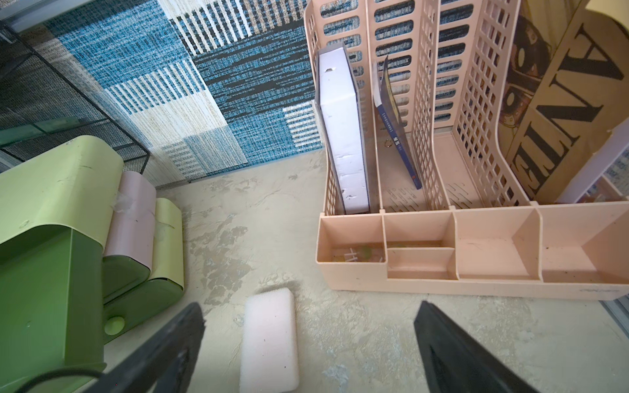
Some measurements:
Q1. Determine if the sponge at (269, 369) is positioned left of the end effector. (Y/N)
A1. Y.

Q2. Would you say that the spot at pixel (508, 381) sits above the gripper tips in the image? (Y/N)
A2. N.

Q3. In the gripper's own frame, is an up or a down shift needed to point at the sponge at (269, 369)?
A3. Move the gripper down.

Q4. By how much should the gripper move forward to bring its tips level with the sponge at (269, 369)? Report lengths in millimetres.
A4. Looks like 91 millimetres.

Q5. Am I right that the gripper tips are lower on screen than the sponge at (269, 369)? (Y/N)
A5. N.

